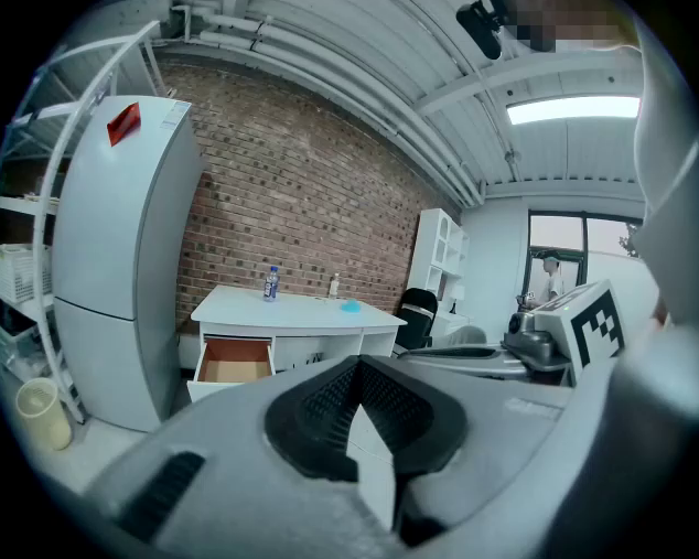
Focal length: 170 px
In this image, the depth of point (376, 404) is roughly 0.09 m.
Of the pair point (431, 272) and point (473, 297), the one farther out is point (473, 297).
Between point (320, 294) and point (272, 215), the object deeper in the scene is point (320, 294).
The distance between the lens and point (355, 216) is 1.45 m.
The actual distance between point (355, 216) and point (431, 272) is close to 1.04 m.
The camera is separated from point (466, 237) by 2.13 m.
